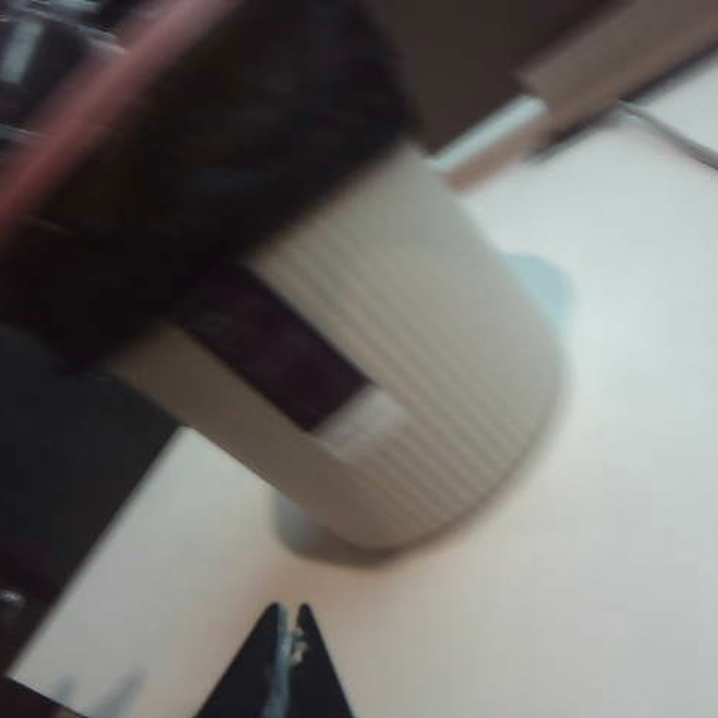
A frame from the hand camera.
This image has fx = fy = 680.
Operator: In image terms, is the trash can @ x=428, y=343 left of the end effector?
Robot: no
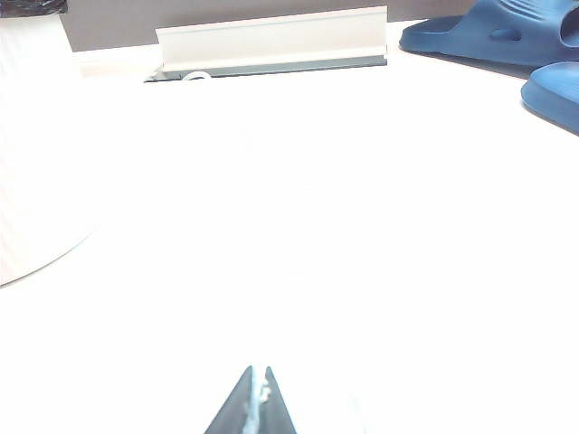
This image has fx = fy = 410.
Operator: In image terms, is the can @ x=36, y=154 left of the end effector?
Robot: yes
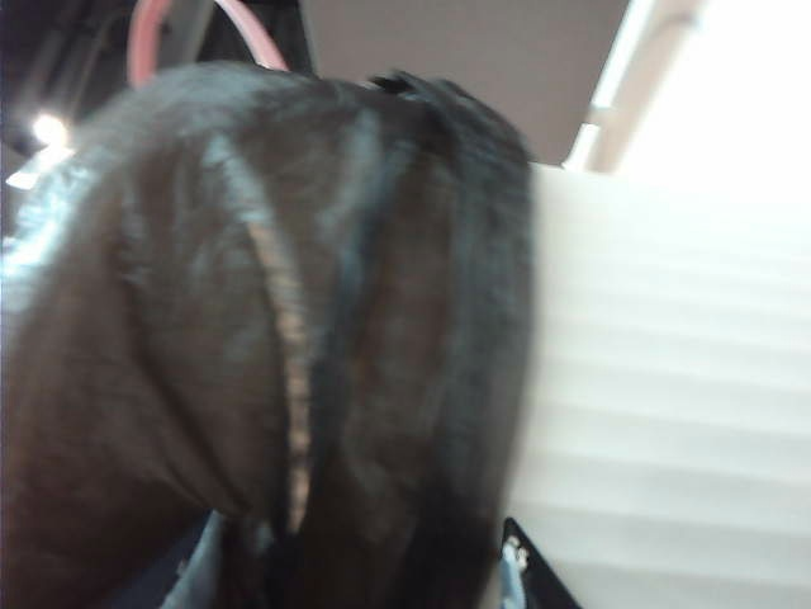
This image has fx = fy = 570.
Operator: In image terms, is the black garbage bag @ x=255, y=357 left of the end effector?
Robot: yes
